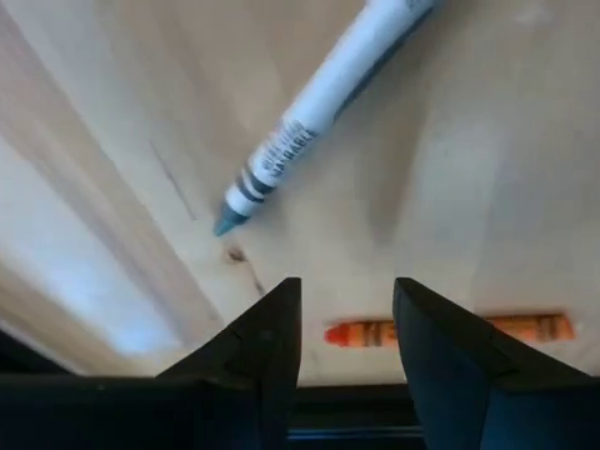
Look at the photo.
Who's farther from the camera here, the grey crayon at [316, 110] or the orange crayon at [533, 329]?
orange crayon

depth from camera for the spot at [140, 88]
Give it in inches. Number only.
3.0

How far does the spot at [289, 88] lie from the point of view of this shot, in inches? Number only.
2.9

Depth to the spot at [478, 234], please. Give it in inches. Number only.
4.1

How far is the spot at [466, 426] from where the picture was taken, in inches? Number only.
2.6

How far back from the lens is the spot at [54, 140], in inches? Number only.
3.4

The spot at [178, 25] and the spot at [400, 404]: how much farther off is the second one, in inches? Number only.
4.9

